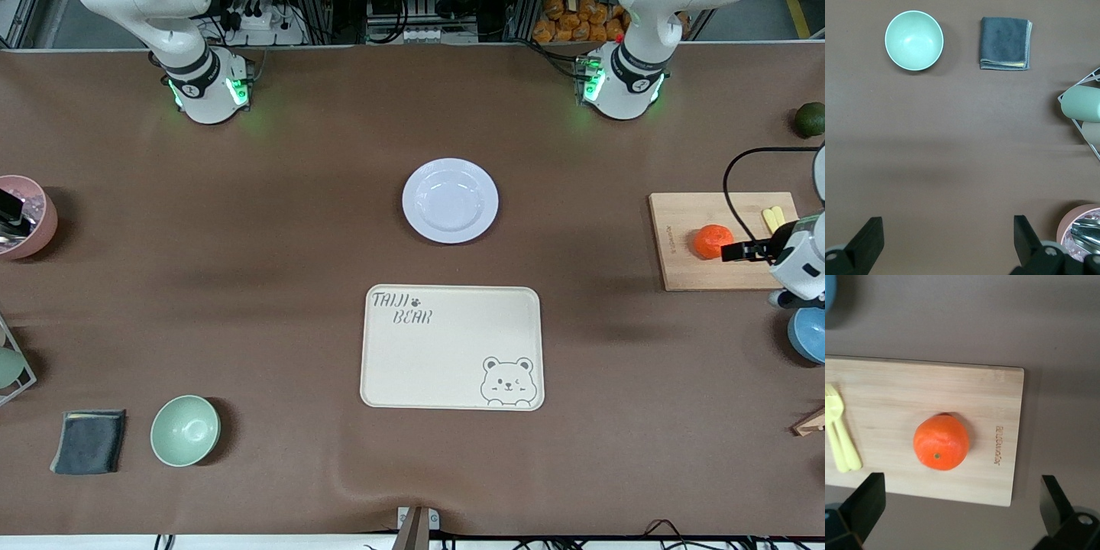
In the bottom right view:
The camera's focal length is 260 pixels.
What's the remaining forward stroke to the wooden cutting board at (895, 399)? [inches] 8.5 in
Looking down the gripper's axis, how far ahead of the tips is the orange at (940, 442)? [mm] 166 mm
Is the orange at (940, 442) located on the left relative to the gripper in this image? Yes
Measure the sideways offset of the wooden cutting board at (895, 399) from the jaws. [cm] Left: 11.0 cm
